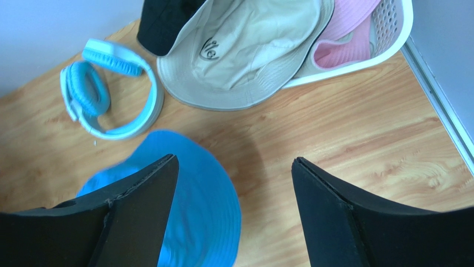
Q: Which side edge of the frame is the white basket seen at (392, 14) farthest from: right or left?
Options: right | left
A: left
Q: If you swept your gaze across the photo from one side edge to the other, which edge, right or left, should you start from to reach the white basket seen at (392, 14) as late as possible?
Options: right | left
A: left
